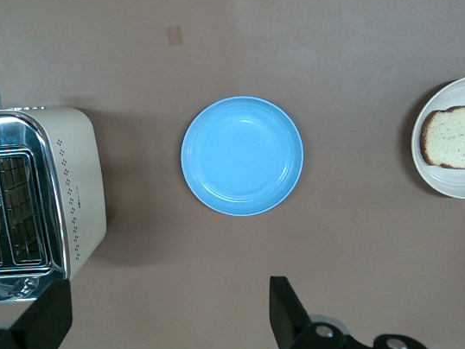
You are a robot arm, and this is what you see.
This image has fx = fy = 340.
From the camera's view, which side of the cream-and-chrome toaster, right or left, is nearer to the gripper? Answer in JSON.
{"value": "right"}
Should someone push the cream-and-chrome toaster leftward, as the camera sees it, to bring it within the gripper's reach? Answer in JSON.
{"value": "no"}
